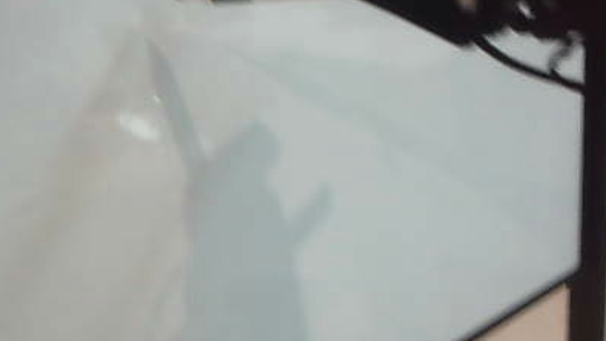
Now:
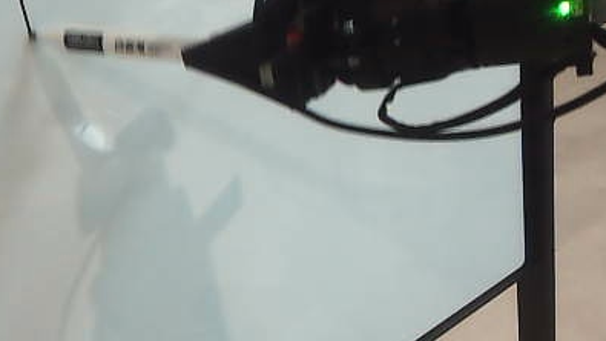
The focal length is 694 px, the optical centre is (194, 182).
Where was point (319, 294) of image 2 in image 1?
[363, 286]
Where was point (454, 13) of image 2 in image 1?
moved
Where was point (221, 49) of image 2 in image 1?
moved
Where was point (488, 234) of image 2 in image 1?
[540, 232]
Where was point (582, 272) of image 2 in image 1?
out of view
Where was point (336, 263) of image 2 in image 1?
[382, 255]
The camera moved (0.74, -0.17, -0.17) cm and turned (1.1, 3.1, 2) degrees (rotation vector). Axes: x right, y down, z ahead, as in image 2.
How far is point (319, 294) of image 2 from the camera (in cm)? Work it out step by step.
Same point in image 1: (363, 286)
Lens distortion: small
Corrected for the turn = (363, 286) rotated by (-1.1, -3.1, -2) degrees = (328, 293)
Shift in x = 328 − 319 = 9 px, too small to triangulate
Depth by eye ≈ 66.9 cm
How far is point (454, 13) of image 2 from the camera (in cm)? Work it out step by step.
Same point in image 1: it moved, so can't triangulate
Depth by eye ≈ 31.7 cm
